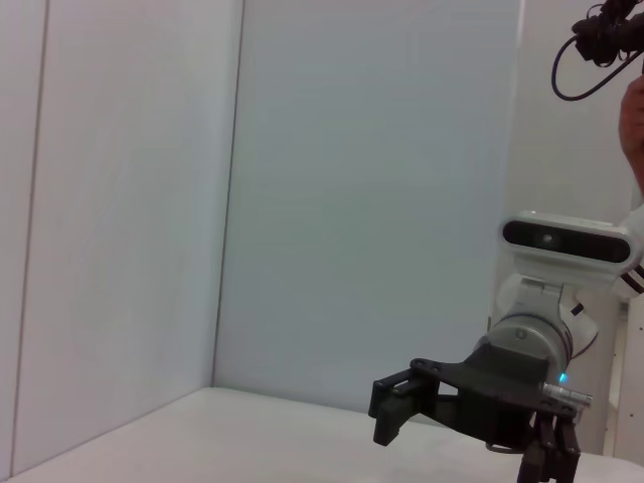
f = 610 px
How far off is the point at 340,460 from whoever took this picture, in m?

0.665m

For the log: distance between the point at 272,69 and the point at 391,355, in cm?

41.9cm

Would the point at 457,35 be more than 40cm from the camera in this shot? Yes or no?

yes

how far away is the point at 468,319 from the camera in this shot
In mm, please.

782mm

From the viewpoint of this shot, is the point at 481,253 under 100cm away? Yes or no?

yes

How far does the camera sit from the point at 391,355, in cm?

81.0cm

